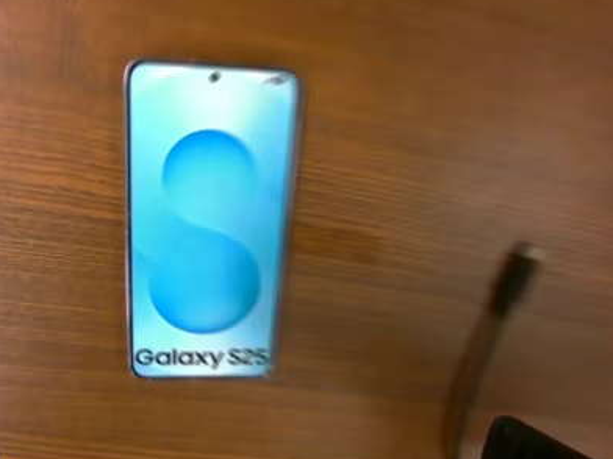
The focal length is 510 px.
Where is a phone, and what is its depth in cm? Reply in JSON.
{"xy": [211, 113], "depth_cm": 20.2}
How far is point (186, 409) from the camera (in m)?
0.264
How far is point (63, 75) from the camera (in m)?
0.199
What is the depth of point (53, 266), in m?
0.227
